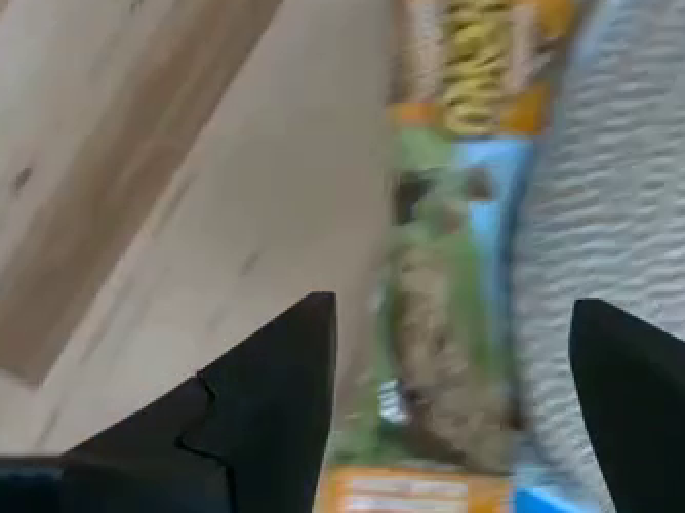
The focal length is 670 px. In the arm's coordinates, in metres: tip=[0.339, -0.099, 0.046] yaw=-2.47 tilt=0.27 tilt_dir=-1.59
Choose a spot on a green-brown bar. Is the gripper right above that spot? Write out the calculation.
Green-brown bar: pixel (452, 210)
Going straight down, the gripper lands at: (434, 290)
Gap right in the picture ≈ 0.004 m
Gap up in the picture ≈ 0.016 m
Picture right, in the arm's axes = (cos(yaw), sin(yaw)) = (cos(-2.47), sin(-2.47)) = (-0.783, -0.622)
Picture up, in the arm's axes = (-sin(yaw), cos(yaw)) = (0.622, -0.783)
Move = gap right · picture right + gap up · picture up = 0.004 · (-0.783, -0.622) + 0.016 · (0.622, -0.783) = (0.007, -0.015) m
Goal = tip + move = (0.339, -0.099) + (0.007, -0.015) = (0.346, -0.114) m
Distance to move = √(0.007² + (-0.015)²) = 0.017 m
Lined up (within 0.02 m)? 0.017 < 0.02, so yes
